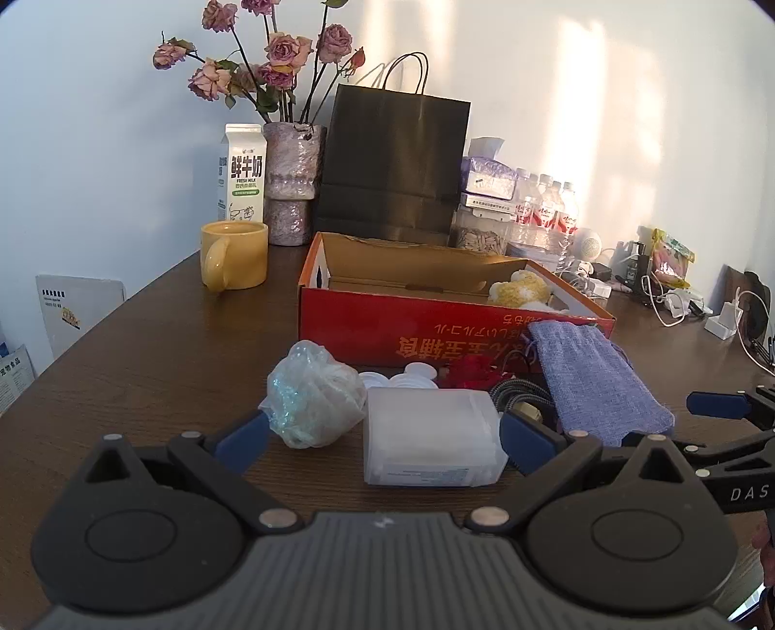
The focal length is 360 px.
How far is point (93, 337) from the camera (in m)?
0.29
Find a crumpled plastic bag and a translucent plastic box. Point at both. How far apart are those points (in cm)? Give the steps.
Crumpled plastic bag: at (313, 393), depth ≈ 20.1 cm
Translucent plastic box: at (431, 441), depth ≈ 19.6 cm
Offset across the image ≈ 7.3 cm
Depth offset = 20.1 - 19.6 = 0.5 cm
Straight-line distance = √(offset across the image² + depth offset²) = √(7.3² + 0.5²) = 7.3 cm
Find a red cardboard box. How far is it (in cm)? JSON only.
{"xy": [451, 335], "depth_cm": 31.9}
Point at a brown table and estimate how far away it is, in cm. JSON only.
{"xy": [160, 339], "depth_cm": 31.4}
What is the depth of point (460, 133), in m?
0.59
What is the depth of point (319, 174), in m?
0.64
